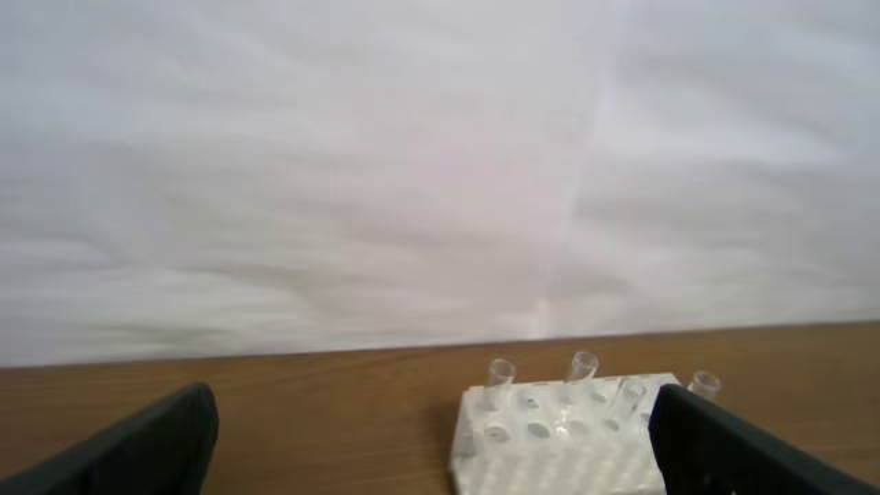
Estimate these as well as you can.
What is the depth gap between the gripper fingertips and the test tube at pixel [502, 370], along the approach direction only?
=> 29.5cm.
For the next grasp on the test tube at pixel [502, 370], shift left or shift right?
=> Right.
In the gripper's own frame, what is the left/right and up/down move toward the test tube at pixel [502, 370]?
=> 6.6cm to the right and 24.9cm down.
